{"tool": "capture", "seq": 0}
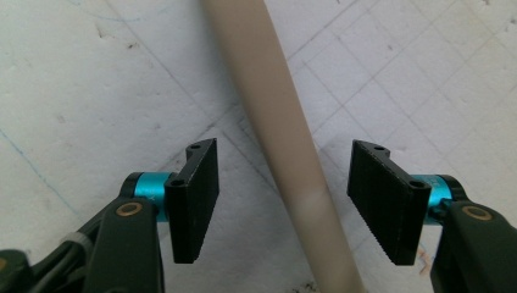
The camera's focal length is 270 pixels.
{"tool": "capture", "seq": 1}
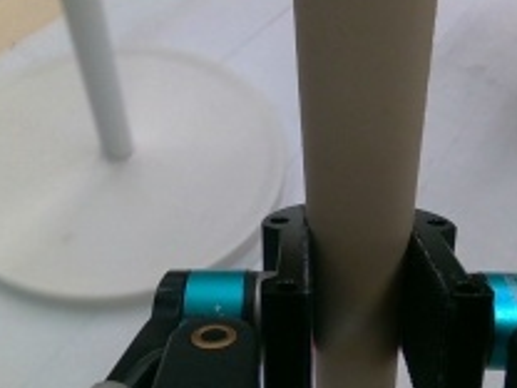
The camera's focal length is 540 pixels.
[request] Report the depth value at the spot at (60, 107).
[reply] 369 mm.
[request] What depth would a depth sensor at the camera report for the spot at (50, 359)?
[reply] 275 mm.
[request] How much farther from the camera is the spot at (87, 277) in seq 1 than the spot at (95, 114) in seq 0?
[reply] 184 mm.
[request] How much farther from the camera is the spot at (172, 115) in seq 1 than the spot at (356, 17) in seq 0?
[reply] 249 mm.
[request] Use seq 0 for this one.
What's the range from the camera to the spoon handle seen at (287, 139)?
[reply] 79 mm.
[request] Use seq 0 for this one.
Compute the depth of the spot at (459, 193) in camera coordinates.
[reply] 72 mm.
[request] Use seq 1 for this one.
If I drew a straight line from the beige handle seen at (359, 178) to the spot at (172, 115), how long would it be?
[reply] 301 mm.
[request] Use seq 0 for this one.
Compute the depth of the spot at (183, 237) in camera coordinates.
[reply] 66 mm.
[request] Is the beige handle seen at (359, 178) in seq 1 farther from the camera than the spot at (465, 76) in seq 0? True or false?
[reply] False.
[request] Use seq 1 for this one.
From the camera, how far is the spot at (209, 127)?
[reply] 364 mm.
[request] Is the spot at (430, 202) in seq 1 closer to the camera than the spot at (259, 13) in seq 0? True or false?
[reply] False.
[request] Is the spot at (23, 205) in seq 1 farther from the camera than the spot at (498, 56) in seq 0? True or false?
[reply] True.
